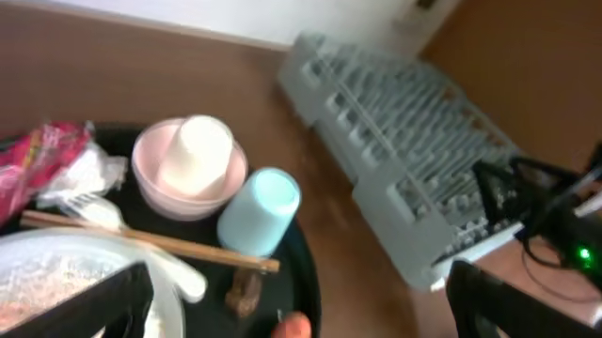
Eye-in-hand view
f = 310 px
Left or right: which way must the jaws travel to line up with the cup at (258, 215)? left
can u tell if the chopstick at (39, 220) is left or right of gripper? left
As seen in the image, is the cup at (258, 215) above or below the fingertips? above
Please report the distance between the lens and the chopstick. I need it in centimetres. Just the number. 26.7
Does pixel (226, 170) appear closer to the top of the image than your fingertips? yes
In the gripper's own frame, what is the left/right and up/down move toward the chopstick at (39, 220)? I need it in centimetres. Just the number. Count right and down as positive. (-23.3, 8.5)
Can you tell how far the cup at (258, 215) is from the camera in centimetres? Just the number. 29.9
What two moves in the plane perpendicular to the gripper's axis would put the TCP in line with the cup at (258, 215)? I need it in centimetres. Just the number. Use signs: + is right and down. (-4.3, 10.0)
